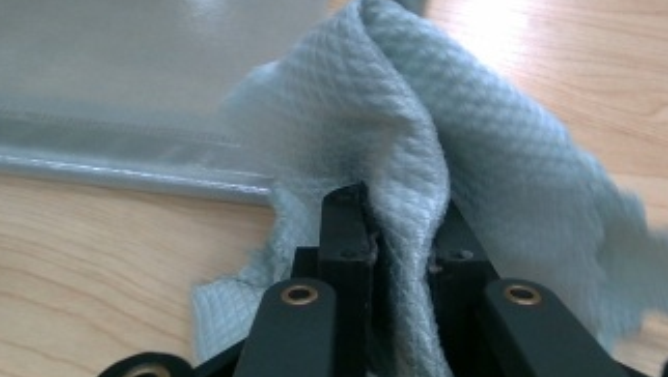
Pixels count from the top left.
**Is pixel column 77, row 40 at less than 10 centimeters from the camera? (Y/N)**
N.

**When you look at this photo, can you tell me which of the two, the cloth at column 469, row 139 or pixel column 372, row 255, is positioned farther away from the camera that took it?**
cloth at column 469, row 139

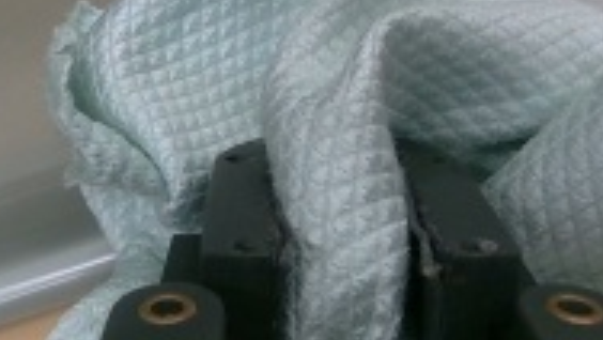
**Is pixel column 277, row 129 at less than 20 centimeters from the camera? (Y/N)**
Y.

